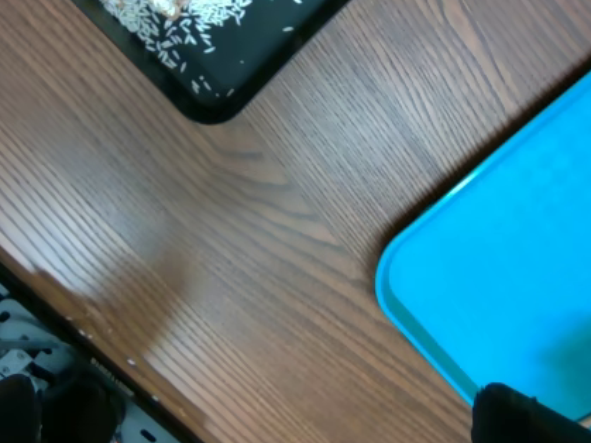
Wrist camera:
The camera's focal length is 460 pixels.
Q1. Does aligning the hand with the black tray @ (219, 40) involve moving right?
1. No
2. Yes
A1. 1

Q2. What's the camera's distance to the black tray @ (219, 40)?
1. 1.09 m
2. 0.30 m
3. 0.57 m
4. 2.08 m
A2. 2

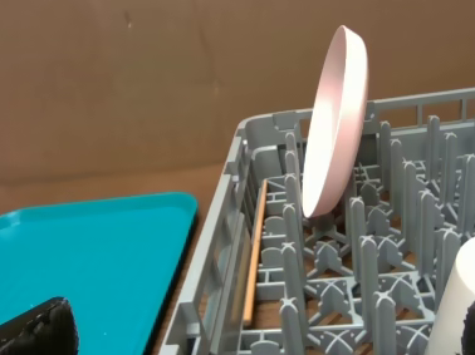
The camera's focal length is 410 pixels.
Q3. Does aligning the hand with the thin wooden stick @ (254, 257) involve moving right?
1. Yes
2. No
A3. 2

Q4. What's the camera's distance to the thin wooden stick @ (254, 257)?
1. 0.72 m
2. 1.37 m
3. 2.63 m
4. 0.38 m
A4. 4

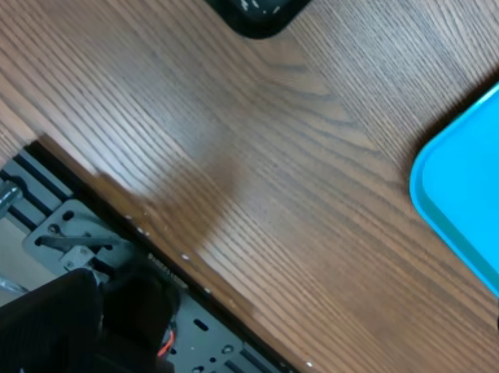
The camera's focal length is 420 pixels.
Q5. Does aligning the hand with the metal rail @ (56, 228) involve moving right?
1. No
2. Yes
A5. 1

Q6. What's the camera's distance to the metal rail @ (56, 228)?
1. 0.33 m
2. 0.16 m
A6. 1

